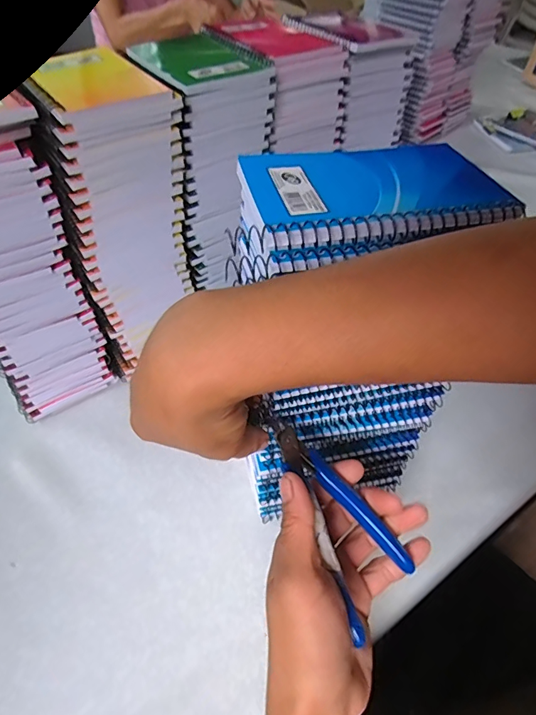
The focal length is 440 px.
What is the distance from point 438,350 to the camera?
6.34 inches

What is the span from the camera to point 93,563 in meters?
0.367

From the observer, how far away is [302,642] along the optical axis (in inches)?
7.84

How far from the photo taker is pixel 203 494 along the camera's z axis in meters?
0.402

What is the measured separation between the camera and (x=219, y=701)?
0.305m

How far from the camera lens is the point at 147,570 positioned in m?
0.362

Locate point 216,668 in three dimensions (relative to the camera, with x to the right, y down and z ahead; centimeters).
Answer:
(-3.7, 22.5, 31.7)

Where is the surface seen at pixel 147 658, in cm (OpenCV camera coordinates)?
(-8.9, 22.1, 32.3)

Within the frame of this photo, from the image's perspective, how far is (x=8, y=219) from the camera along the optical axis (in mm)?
328

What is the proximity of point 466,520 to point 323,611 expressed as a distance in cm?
25.1

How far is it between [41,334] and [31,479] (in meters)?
0.137

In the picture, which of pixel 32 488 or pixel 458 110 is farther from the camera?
pixel 458 110

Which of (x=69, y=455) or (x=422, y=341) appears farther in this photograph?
(x=69, y=455)

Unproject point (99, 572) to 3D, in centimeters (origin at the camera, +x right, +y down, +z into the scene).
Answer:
(-13.9, 17.8, 36.2)

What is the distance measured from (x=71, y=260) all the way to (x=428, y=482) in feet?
1.249

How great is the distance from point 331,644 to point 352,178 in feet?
0.755

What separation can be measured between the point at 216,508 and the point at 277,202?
0.928ft

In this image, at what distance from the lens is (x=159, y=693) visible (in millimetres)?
309

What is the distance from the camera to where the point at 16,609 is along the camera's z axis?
1.135 ft

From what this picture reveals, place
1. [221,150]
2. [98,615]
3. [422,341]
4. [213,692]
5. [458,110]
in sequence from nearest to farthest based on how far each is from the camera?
1. [422,341]
2. [213,692]
3. [98,615]
4. [221,150]
5. [458,110]

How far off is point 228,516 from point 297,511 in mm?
181

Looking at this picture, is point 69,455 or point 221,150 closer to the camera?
point 221,150

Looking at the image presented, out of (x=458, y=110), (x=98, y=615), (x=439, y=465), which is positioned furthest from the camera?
(x=458, y=110)
